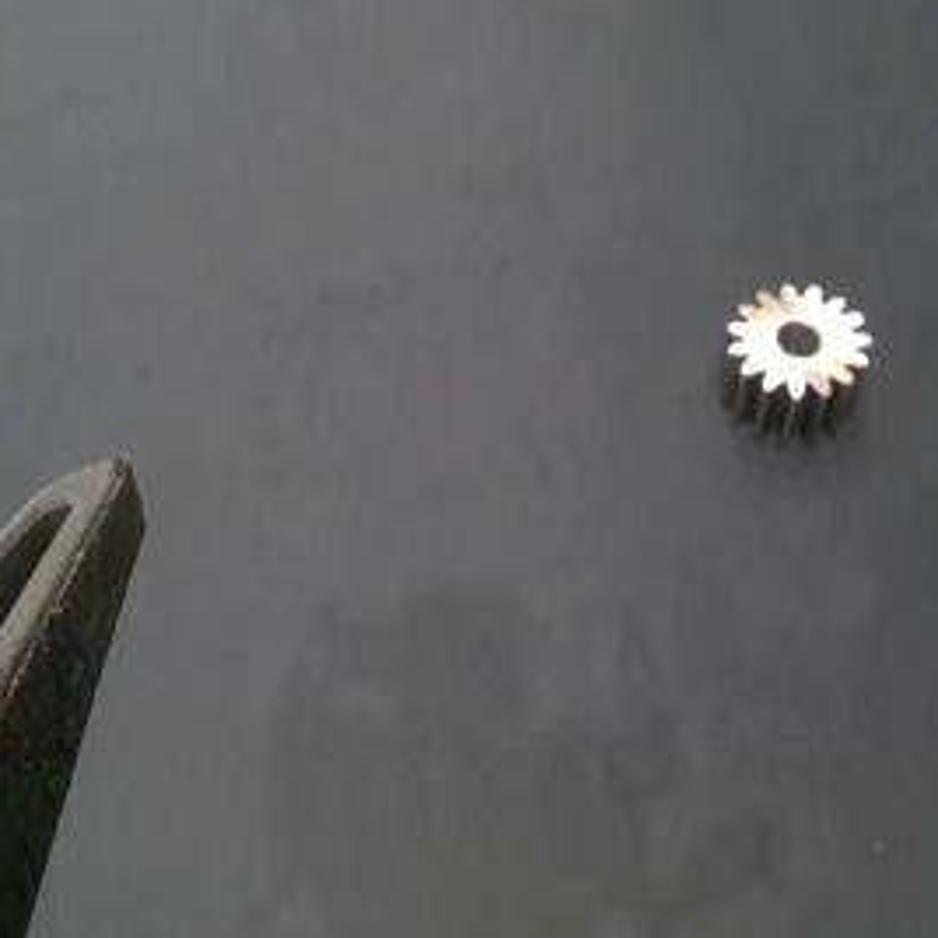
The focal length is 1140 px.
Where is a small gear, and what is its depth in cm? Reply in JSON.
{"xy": [796, 365], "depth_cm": 39.8}
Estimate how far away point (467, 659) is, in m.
0.389
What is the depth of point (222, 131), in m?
0.522
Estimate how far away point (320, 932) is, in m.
0.350
